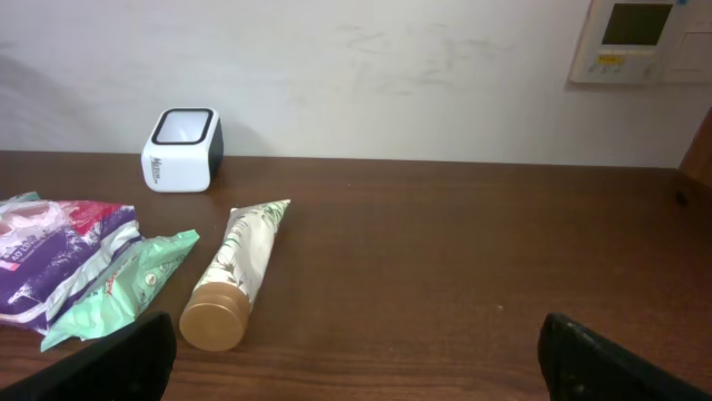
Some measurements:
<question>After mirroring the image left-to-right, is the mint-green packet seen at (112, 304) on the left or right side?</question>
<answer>right</answer>
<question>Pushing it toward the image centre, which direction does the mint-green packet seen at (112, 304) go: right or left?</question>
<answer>right</answer>
